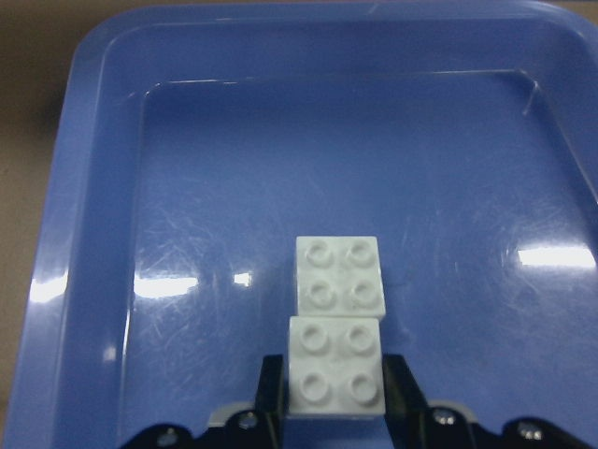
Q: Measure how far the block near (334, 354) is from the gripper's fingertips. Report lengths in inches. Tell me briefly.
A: The distance separating the block near (334, 354) from the fingertips is 0.7 inches.
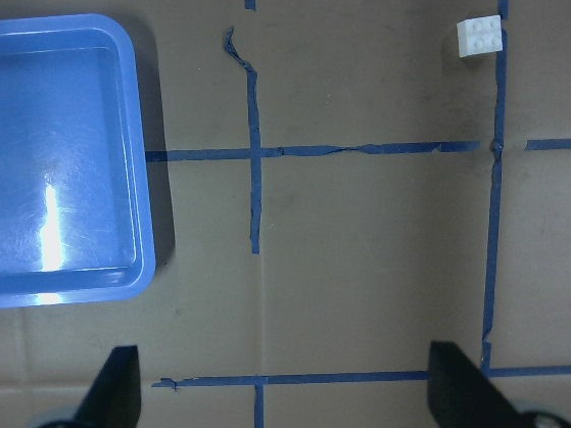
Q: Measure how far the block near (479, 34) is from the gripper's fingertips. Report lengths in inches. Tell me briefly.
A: The distance separating the block near (479, 34) from the fingertips is 15.2 inches.
